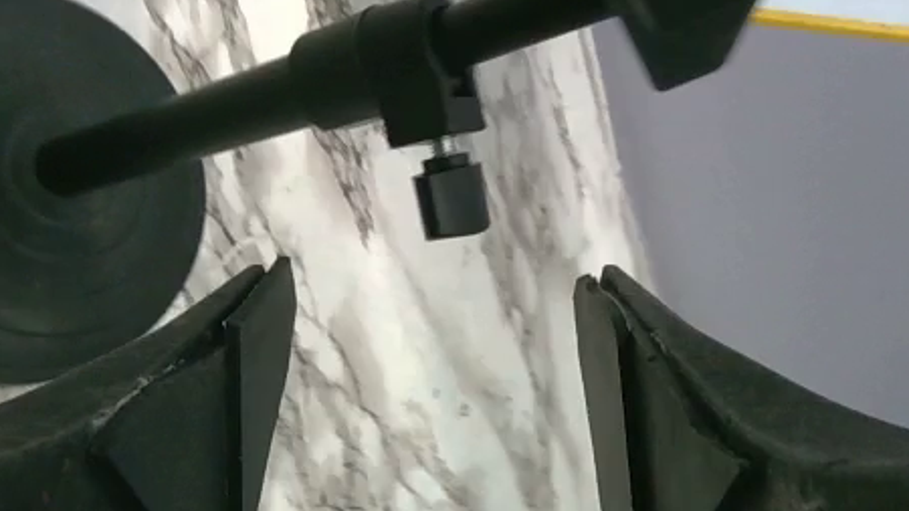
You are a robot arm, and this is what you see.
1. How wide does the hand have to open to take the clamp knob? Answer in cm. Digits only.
1.3
